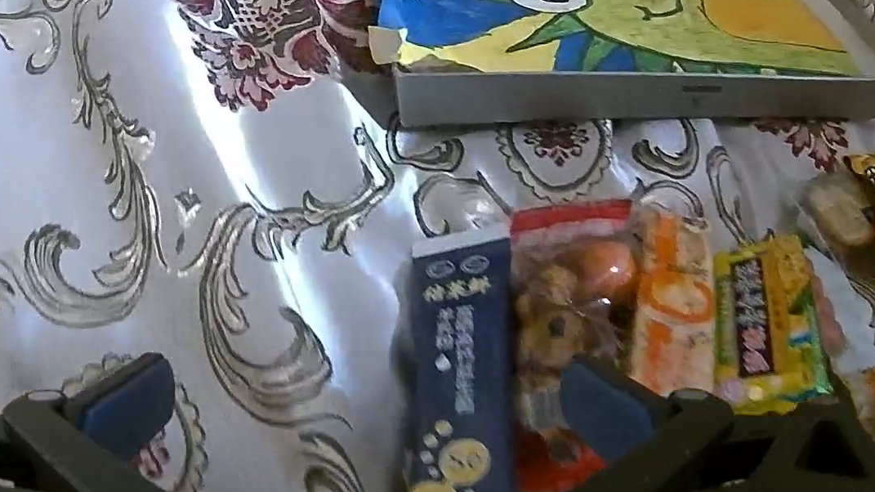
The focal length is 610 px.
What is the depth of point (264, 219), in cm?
25.5
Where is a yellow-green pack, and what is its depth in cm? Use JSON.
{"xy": [763, 323], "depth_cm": 21.5}
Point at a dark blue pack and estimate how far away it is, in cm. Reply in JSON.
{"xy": [457, 371], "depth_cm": 21.4}
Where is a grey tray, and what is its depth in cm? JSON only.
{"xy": [648, 99], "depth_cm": 29.6}
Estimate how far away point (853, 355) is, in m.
0.211
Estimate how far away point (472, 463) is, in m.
0.183
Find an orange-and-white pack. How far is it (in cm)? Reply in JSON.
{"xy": [674, 307], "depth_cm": 22.1}
